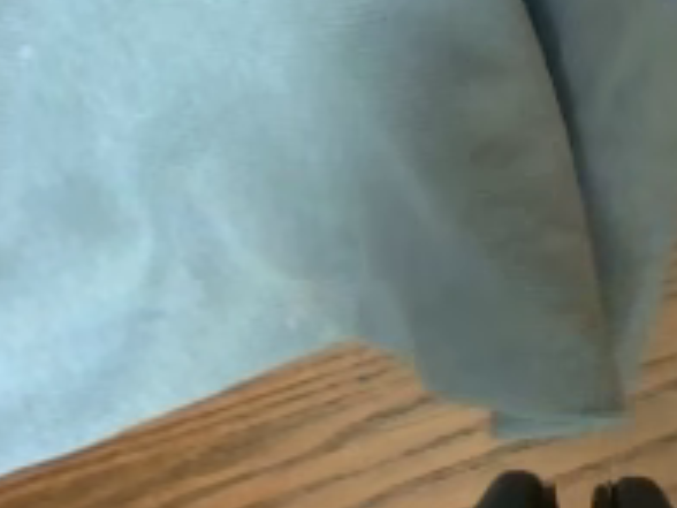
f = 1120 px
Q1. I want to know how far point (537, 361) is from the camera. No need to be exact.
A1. approx. 205 millimeters

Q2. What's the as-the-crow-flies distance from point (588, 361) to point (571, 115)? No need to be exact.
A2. approx. 47 millimeters

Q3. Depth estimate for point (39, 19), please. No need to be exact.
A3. approx. 189 millimeters

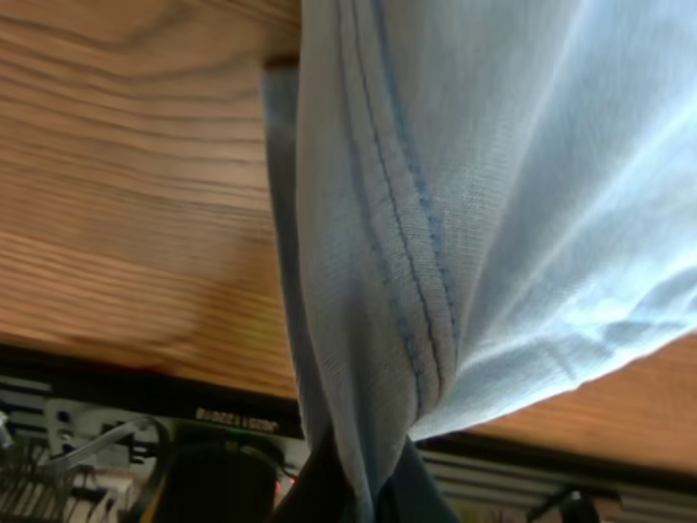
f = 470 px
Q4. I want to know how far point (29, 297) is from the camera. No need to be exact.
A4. approx. 243 millimeters

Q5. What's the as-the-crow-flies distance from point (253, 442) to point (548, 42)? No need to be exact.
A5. approx. 239 millimeters

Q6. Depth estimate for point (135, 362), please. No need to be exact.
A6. approx. 275 millimeters

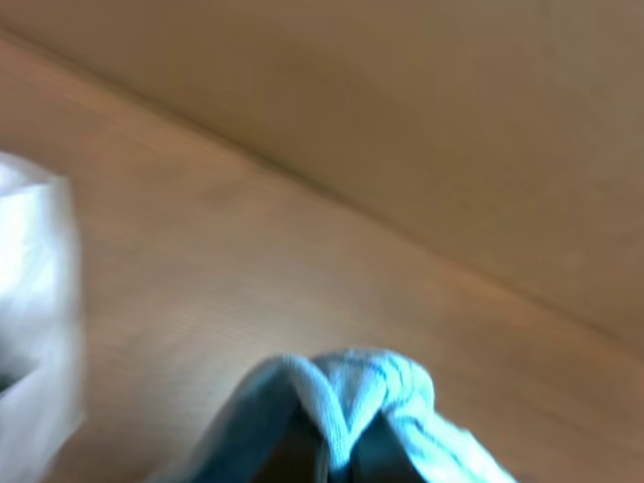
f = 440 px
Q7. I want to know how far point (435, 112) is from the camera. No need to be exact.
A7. approx. 406 millimeters

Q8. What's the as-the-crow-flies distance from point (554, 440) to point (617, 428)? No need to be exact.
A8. approx. 147 millimeters

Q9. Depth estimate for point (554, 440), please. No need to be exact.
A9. approx. 604 millimeters

